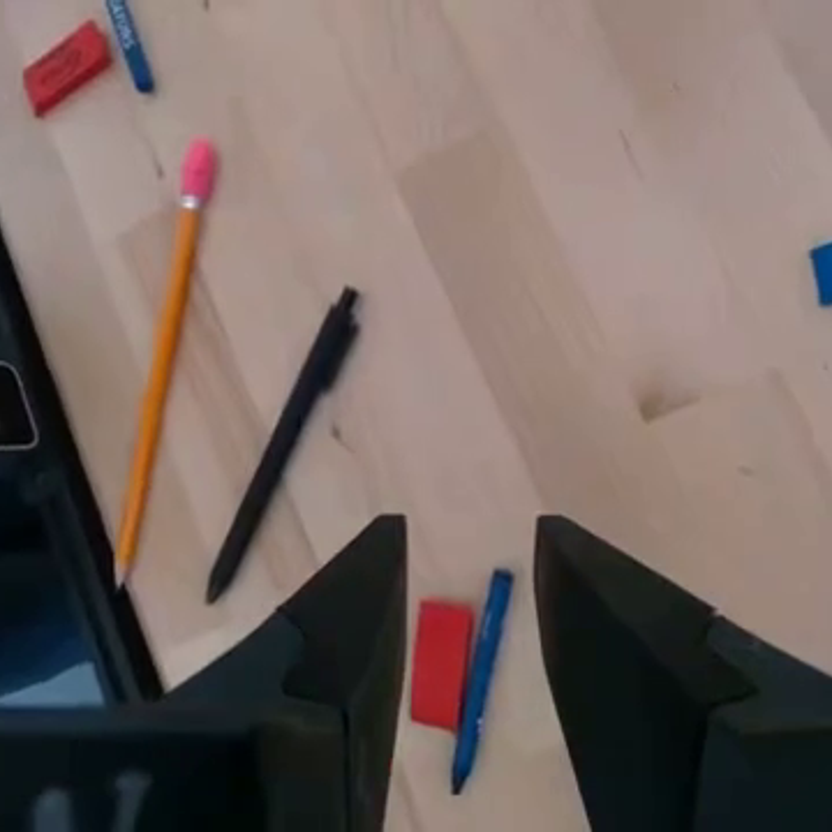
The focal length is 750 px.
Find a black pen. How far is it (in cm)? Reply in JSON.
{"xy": [336, 331], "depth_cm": 30.0}
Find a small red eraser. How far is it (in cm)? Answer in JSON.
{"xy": [444, 620], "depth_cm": 28.7}
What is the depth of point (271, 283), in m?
0.317
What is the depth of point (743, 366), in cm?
25.8
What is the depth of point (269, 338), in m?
0.317
